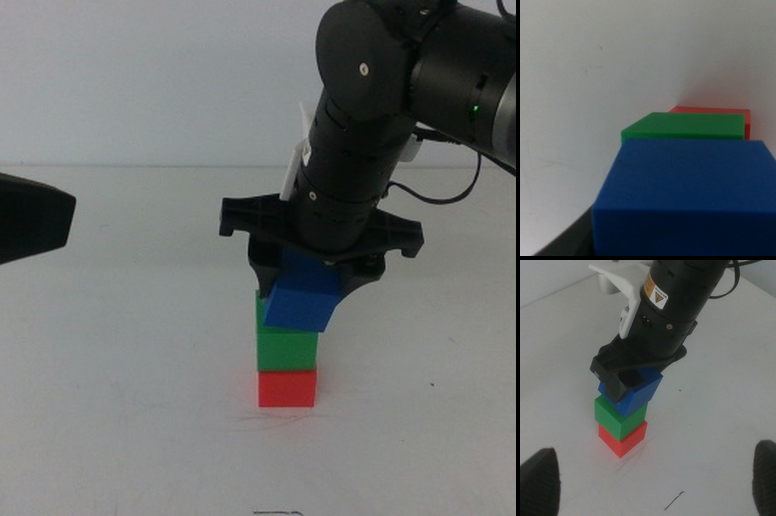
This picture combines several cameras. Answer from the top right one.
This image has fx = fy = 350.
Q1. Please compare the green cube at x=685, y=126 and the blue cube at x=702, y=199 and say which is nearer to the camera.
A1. blue cube

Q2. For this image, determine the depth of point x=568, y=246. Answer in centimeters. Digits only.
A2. 8.5

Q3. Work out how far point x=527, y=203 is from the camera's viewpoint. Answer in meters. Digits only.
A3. 0.268

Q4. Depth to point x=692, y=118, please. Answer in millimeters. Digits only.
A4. 179

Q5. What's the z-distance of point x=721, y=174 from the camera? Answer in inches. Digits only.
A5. 4.1

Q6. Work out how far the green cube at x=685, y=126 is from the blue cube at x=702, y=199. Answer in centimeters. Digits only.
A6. 7.1

